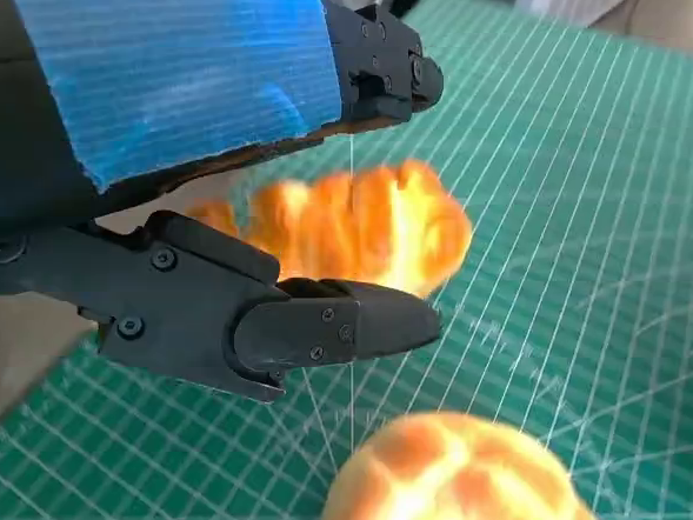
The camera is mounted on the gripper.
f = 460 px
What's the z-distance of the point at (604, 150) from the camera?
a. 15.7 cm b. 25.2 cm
b

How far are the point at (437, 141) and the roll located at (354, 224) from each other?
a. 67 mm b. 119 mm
b

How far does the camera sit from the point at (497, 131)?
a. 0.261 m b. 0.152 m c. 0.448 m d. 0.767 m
a

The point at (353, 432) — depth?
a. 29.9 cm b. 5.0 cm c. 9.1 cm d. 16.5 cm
d

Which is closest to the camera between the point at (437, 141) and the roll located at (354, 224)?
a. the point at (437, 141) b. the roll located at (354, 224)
b

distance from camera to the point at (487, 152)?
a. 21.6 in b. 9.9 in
b

